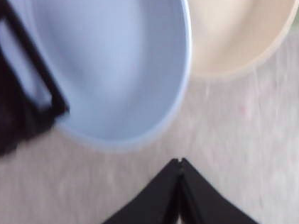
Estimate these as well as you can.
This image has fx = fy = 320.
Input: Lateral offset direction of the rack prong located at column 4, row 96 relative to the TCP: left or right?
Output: left
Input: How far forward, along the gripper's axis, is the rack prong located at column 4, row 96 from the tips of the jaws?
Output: 14.8 cm
